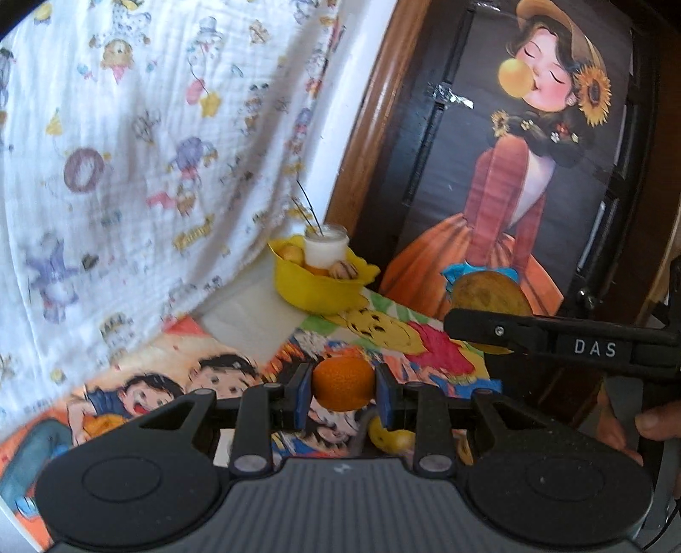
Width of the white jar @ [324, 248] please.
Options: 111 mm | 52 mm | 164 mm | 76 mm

76 mm

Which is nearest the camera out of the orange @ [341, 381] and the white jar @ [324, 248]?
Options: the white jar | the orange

the orange

